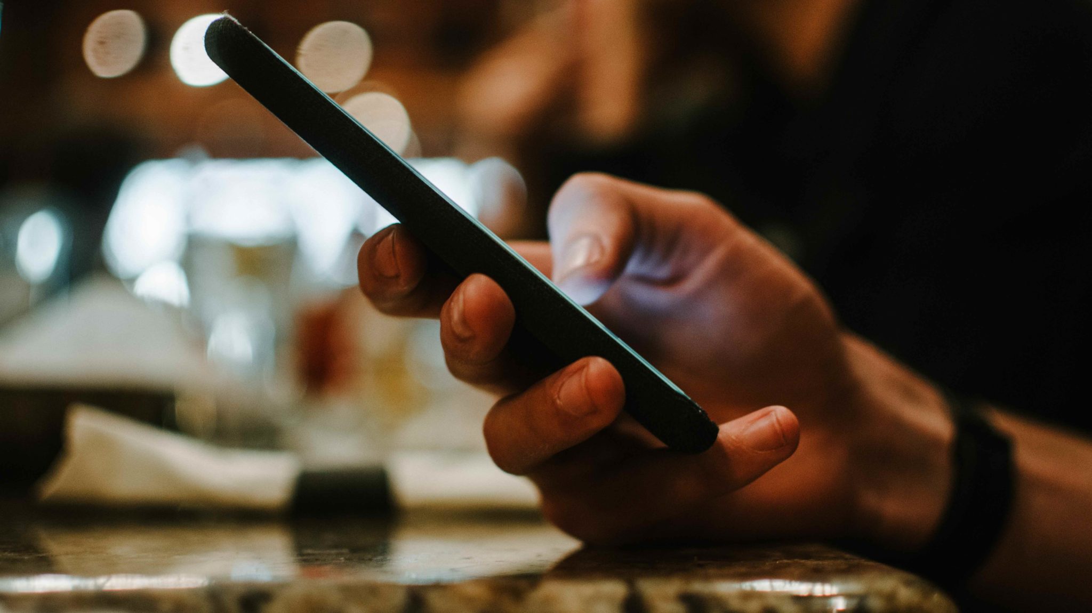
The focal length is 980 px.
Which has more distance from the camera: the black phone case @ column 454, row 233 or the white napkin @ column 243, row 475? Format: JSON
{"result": "white napkin"}
